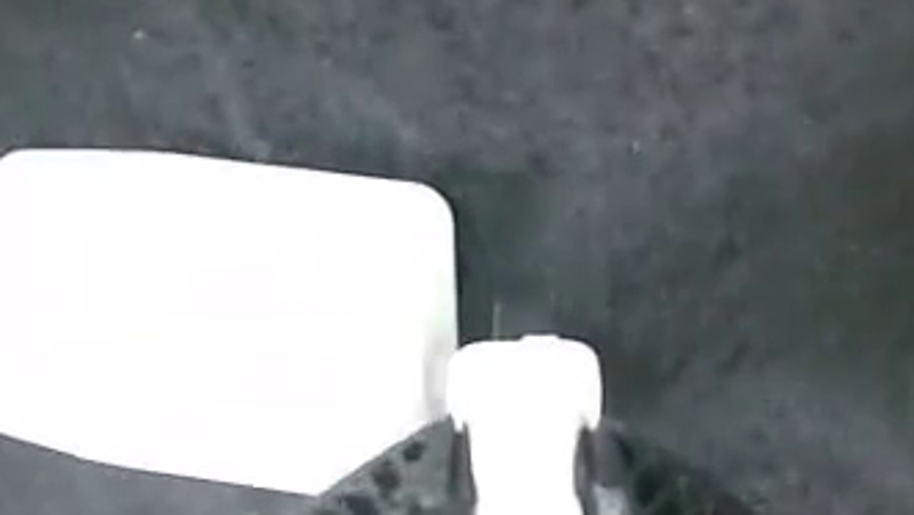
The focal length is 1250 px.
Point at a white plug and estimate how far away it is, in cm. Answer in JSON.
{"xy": [235, 323], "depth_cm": 11.9}
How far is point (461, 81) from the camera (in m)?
0.120
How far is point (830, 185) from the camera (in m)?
0.123
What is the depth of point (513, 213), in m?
0.129
